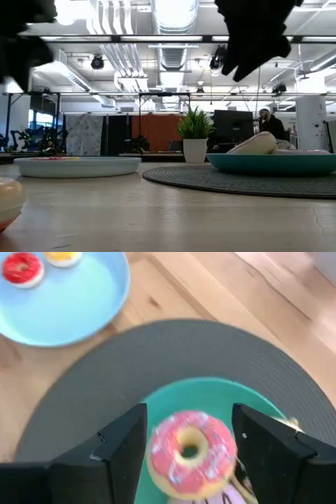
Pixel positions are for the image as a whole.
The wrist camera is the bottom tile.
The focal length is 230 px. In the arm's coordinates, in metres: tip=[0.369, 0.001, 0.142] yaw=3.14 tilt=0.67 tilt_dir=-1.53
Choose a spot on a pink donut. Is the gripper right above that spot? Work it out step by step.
Pink donut: pixel (191, 450)
Where the gripper would land: (187, 432)
Offset right in the image ~ 0.003 m
Offset up in the image ~ -0.016 m
Image right, in the arm's axes = (cos(yaw), sin(yaw)) = (cos(3.14), sin(3.14)) = (-1.000, 0.002)
Image up, in the arm's axes = (-sin(yaw), cos(yaw)) = (-0.002, -1.000)
Move = offset right * image right + offset up * image up = 0.003 * (-1.000, 0.002) + (-0.016) * (-0.002, -1.000) = (-0.003, 0.016) m
Goal = tip + move = (0.369, 0.001) + (-0.003, 0.016) = (0.366, 0.017) m
Distance to move = sqrt((-0.003)**2 + 0.016**2) = 0.016 m
Lined up (within 0.02 m)? 0.016 < 0.02, so yes
